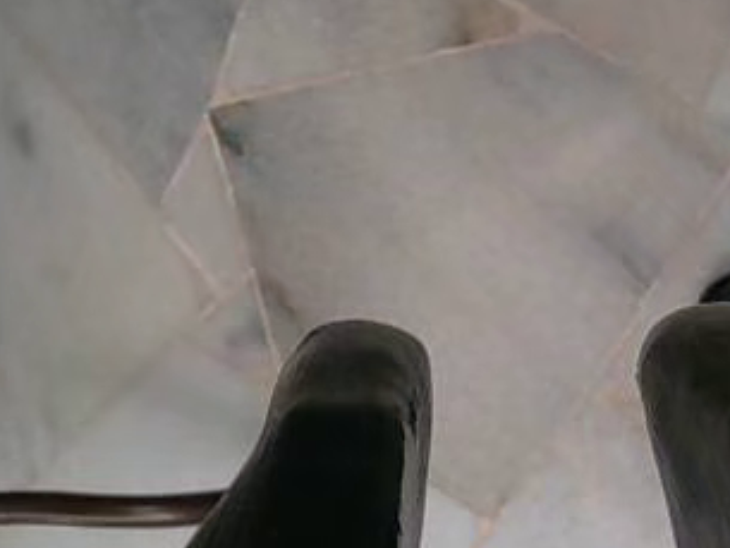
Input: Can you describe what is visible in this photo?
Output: The photo looks down at a pale grey floor made of irregular stone pieces with thin, light pinkish-tan seams between them. Two dark, rounded gripper fingers reach in from the bottom and the right side. A thin, dark brown, rod-like object enters from the left edge near the bottom.
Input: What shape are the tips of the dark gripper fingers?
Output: Rounded
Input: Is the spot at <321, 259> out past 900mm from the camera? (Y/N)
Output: N.
